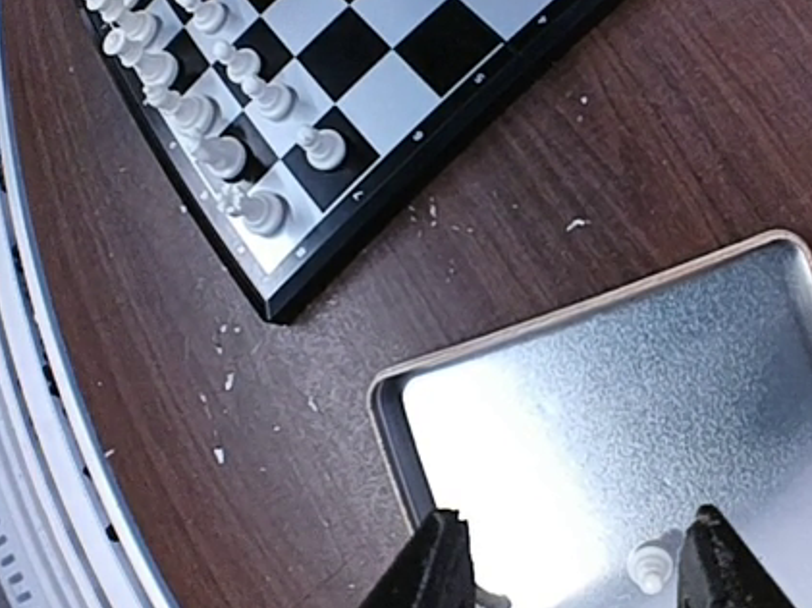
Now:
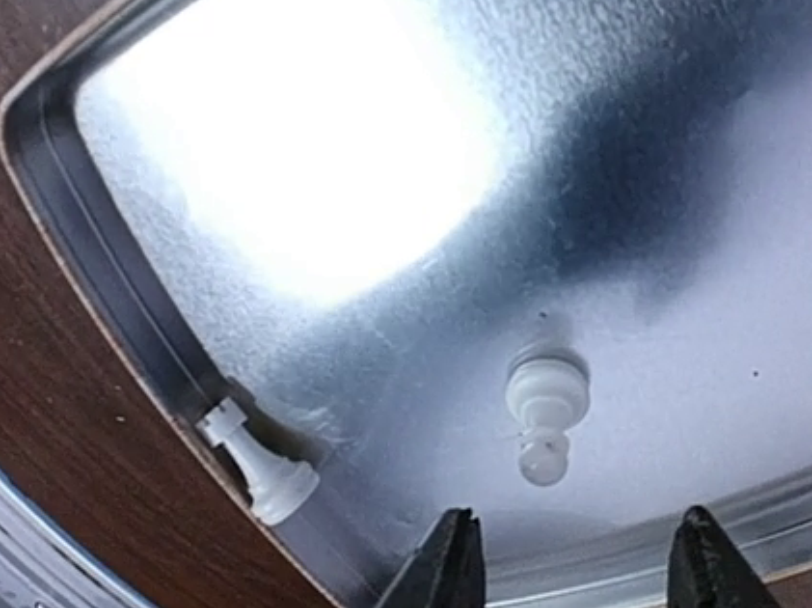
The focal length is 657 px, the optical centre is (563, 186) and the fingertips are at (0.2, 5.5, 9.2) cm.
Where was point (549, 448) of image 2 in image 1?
[654, 573]
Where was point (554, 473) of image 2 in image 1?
[657, 591]
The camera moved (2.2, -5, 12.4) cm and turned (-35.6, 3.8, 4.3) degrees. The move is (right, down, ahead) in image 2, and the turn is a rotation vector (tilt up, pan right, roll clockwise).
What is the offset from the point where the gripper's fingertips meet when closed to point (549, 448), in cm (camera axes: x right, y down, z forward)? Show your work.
Match in image 1: (654, 573)
Lens distortion: too large to triangulate
Estimated depth ≈ 10.6 cm
Right of the camera ≈ -0.2 cm
Down from the camera ≈ 4.5 cm
Offset = (right, down, depth) - fingertips = (-0.2, 4.5, 10.6) - (0.2, 5.5, 9.2) = (-0.4, -1.0, 1.4) cm
Between the fingers? no
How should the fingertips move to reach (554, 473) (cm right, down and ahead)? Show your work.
Match in image 1: (657, 591)
Lens distortion: too large to triangulate
Estimated depth ≈ 10.4 cm
Right of the camera ≈ -0.1 cm
Down from the camera ≈ 4.9 cm
Offset = (right, down, depth) - fingertips = (-0.1, 4.9, 10.4) - (0.2, 5.5, 9.2) = (-0.3, -0.6, 1.2) cm
Between the fingers? maybe
